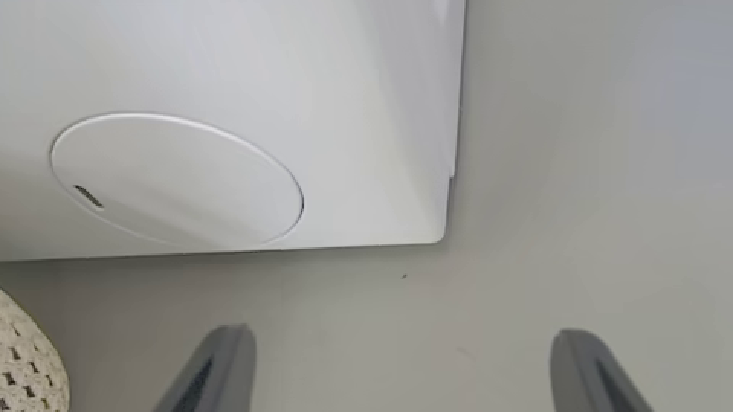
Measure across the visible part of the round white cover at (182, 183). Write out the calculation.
Actual size: about 10.4 cm
Edges: (55, 137), (295, 224)
Apparent size = sqrt((295 - 55)^2 + (224 - 137)^2) = 255 px
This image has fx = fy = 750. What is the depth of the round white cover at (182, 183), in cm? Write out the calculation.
Distance = focal length * actual size / apparent size = 750 * 10.4 / 255 = 30.6 cm
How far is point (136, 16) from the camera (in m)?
0.23
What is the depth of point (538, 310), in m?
0.34
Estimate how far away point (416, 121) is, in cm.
27.4
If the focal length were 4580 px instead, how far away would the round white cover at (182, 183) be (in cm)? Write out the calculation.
Distance = focal length * actual size / apparent size = 4580 * 10.4 / 255 = 186.8 cm
